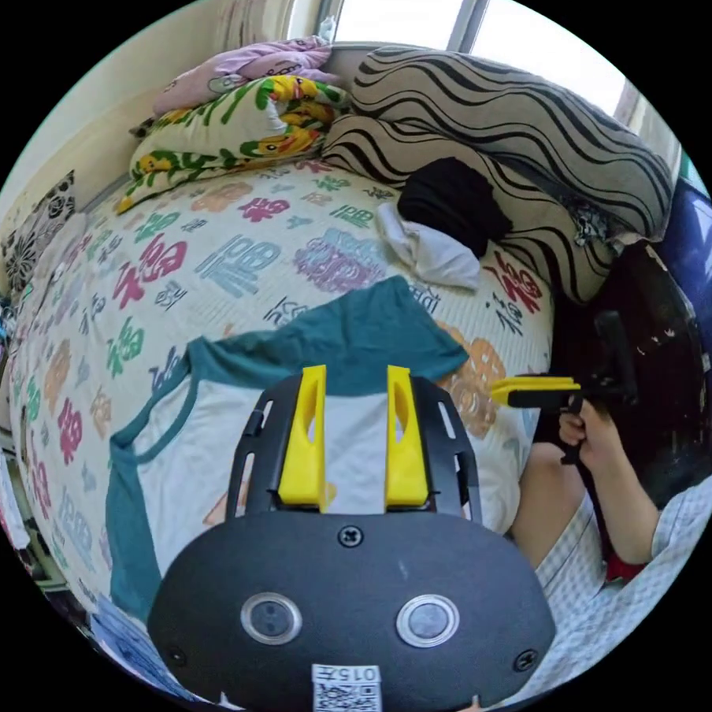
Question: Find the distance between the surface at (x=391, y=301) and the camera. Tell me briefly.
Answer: Roughly 39 centimeters from the viewpoint.

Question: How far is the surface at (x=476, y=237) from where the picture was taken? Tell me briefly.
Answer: Maybe 47 centimeters.

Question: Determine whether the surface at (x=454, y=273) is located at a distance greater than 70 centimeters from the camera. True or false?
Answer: false

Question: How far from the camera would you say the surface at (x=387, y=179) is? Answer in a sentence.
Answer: The surface at (x=387, y=179) sits about 60 centimeters away.

